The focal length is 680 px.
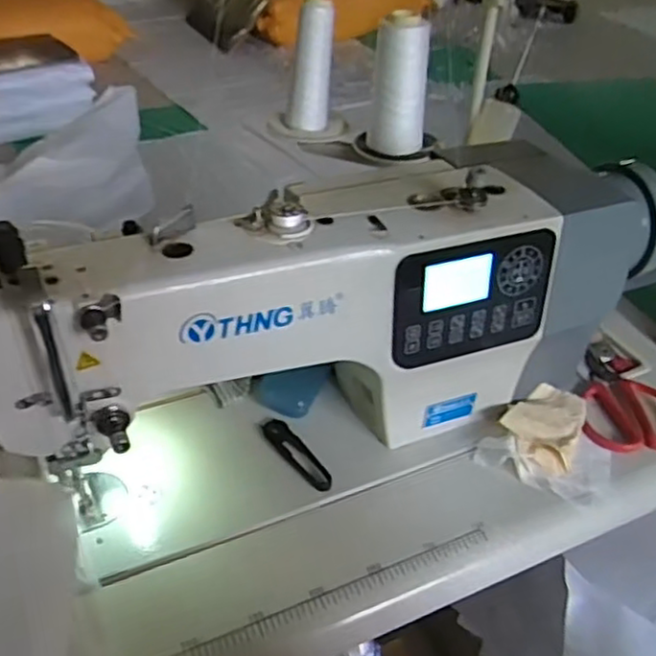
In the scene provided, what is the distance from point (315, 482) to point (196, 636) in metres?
0.17

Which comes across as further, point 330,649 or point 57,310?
point 330,649

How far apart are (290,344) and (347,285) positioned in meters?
0.06

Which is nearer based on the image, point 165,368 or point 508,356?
point 165,368

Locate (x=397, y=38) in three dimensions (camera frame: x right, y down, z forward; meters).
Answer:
(0.086, -0.356, 0.869)

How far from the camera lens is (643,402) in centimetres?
71.2

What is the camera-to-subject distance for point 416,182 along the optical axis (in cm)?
60.7

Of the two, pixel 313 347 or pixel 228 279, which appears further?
pixel 313 347

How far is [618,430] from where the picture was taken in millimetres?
678

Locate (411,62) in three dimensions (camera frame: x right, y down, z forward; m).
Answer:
(0.106, -0.333, 0.882)

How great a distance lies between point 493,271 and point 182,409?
335mm

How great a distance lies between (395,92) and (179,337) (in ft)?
1.83

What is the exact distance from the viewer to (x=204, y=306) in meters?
0.48

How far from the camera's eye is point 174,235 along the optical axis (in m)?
0.50

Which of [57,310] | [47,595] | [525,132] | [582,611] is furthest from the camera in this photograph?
[525,132]

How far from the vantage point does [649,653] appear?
667mm

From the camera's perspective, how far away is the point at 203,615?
0.51 m

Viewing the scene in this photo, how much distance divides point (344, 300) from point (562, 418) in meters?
0.29

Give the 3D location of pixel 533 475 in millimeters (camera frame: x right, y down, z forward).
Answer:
(192, 137, 626)

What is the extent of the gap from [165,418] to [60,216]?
1203mm

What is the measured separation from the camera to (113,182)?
1891 millimetres

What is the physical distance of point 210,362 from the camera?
1.655ft

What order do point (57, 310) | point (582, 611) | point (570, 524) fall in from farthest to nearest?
point (582, 611) > point (570, 524) > point (57, 310)
